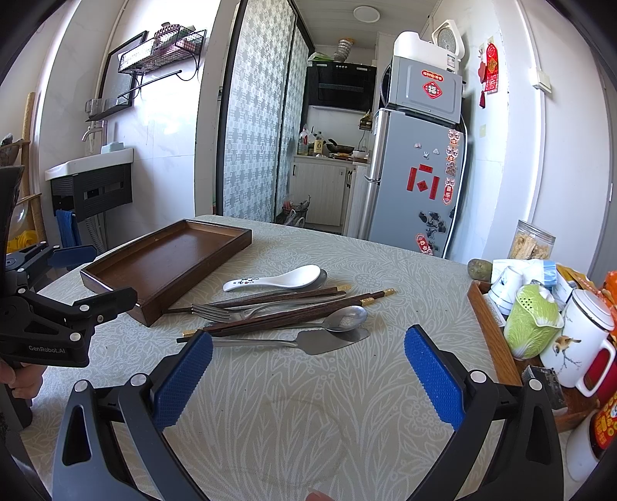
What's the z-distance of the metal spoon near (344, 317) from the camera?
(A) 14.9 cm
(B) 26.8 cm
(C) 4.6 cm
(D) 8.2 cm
B
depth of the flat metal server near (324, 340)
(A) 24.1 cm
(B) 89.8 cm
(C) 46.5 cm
A
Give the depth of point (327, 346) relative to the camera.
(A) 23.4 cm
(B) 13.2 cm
A
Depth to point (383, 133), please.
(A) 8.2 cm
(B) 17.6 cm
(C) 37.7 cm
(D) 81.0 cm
D
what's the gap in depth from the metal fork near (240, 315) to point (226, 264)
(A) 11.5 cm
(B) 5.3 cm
A
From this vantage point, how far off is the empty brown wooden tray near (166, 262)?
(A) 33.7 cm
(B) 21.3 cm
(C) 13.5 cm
A
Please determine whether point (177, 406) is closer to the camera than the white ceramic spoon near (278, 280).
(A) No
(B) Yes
B
